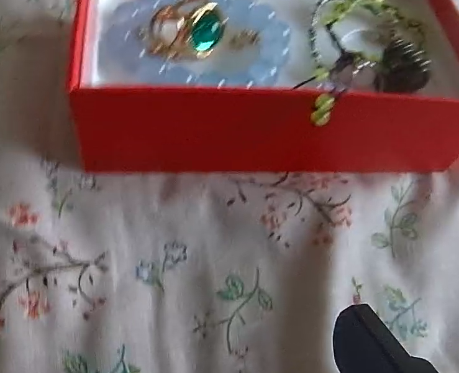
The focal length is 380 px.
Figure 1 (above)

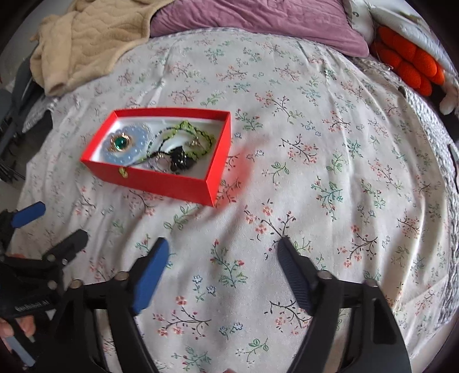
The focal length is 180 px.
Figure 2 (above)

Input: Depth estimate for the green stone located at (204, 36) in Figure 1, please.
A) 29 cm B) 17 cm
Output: B)
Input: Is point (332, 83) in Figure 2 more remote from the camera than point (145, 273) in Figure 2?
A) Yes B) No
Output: A)
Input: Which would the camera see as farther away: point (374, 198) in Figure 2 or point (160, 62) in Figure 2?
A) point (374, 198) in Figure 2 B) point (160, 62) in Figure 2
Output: B)
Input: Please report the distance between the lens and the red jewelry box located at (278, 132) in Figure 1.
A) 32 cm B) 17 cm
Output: B)
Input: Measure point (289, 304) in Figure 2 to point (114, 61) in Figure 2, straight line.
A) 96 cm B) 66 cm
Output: B)
